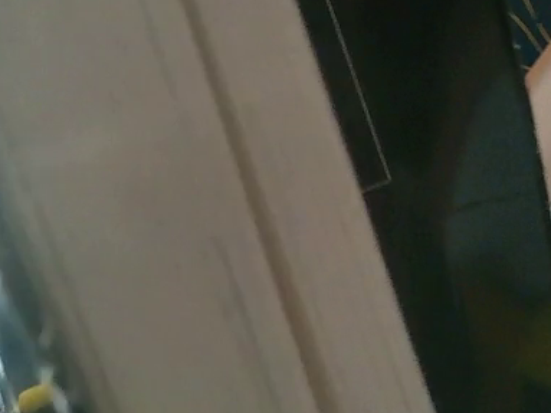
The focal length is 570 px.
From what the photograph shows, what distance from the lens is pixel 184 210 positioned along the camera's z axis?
49 millimetres

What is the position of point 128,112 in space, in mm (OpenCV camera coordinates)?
(-12, -8, 49)

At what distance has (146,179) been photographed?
4.9 cm

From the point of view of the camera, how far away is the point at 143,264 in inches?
1.93

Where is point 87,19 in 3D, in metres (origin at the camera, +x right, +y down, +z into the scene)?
(-0.016, -0.016, 0.048)

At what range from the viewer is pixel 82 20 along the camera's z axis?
49 millimetres

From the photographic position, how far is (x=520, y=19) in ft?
2.39

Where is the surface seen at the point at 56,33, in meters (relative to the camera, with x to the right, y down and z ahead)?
(-0.019, -0.015, 0.049)

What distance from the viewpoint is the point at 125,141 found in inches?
1.92

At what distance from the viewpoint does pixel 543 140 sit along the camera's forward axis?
2.378 feet

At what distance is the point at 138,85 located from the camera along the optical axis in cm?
4.9

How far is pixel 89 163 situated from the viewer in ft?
0.16
